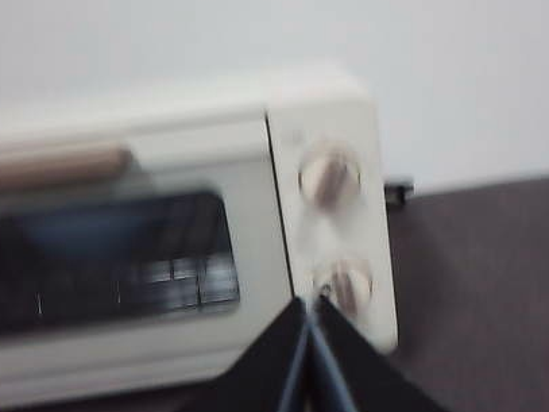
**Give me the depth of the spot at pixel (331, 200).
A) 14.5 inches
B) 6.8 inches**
A

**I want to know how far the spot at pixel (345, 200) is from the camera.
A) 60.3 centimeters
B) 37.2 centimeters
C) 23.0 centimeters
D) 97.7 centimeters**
B

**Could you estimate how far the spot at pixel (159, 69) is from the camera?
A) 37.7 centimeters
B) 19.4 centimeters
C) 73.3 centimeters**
C

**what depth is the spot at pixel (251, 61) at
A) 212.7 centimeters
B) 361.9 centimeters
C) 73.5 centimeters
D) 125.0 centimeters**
C

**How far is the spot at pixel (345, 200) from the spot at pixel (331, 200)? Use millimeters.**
10 millimeters

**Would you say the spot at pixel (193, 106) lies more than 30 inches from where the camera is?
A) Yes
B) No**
B

